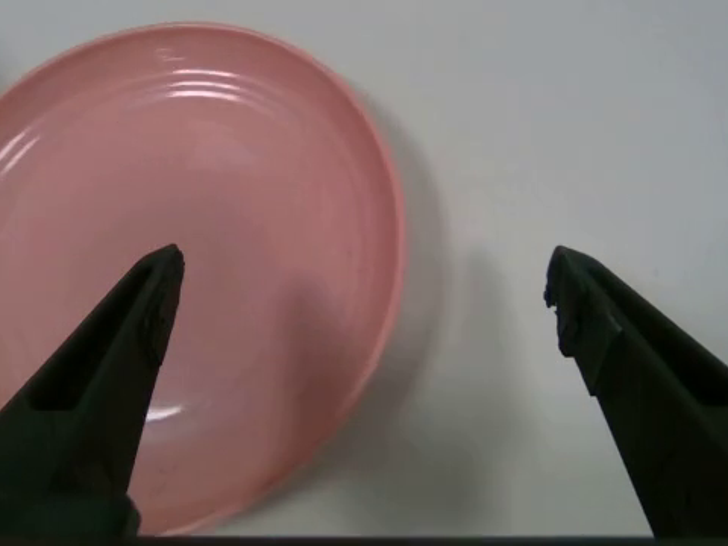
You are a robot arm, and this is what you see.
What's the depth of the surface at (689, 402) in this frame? I'd say 0.079 m.
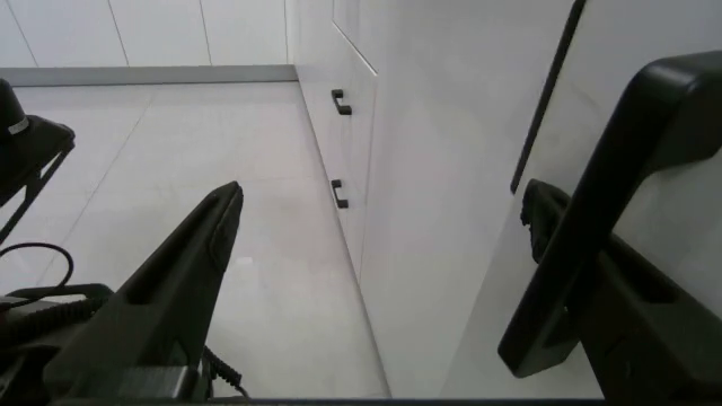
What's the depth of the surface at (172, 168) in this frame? I'd say 1.265 m.
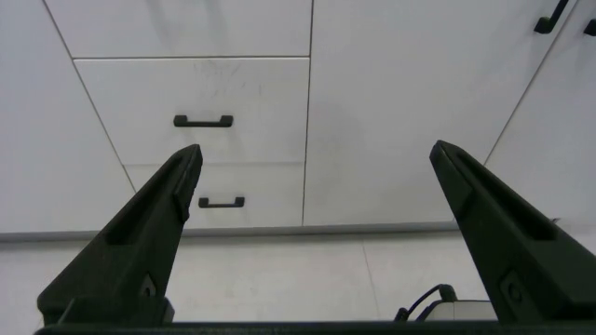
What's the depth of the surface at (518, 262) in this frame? I'd say 0.081 m.
